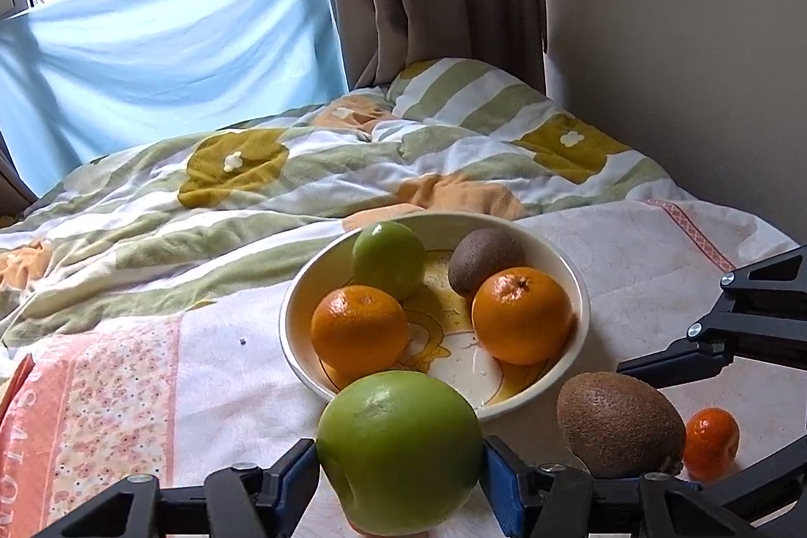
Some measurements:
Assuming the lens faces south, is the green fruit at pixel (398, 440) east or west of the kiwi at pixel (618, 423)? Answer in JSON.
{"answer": "east"}
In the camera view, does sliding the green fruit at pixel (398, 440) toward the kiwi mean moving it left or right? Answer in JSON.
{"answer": "right"}
